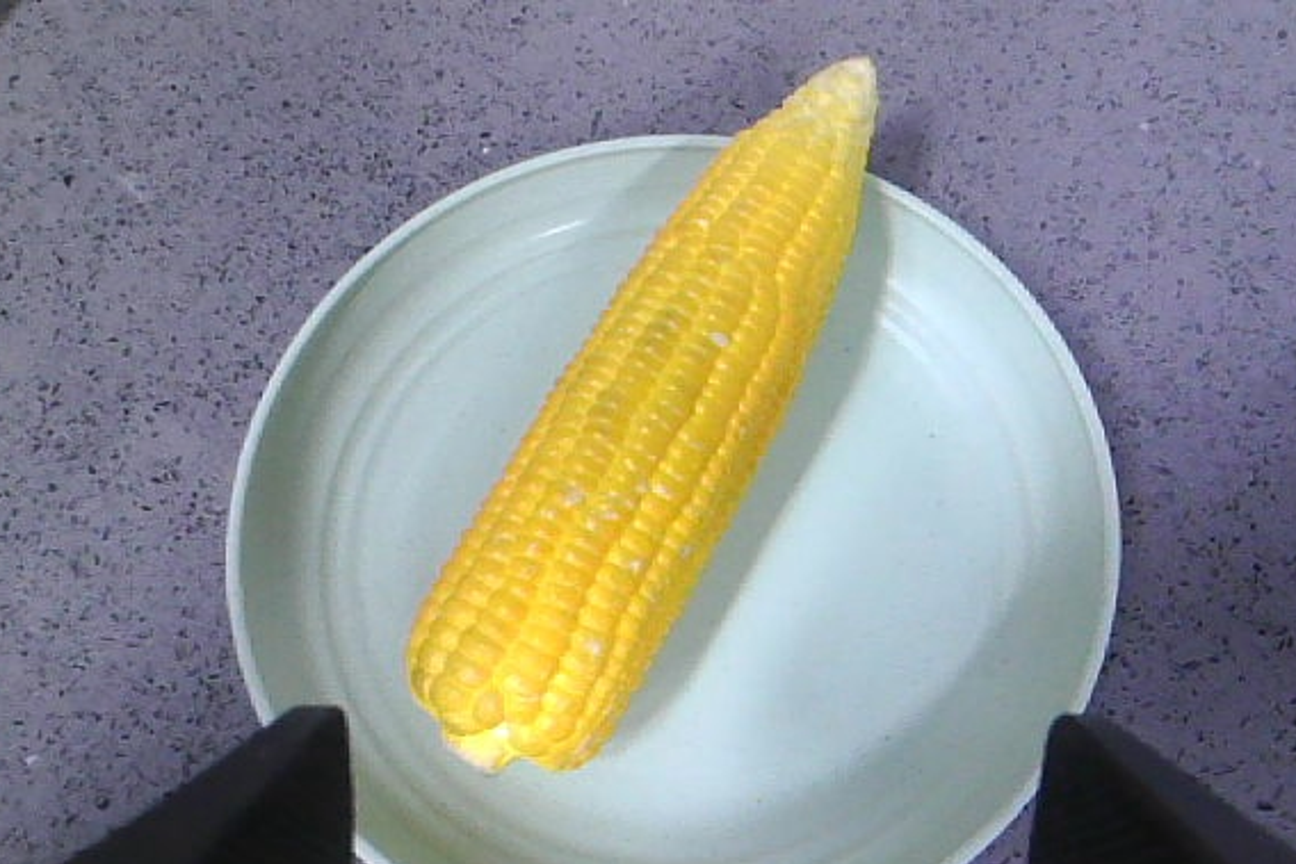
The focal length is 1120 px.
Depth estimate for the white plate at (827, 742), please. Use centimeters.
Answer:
25.2 centimeters
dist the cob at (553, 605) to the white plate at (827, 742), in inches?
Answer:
3.0 inches
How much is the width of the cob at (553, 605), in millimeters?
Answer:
45 millimeters
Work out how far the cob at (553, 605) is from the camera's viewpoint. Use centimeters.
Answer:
21.6 centimeters
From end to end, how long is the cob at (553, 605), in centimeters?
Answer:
18.4 centimeters
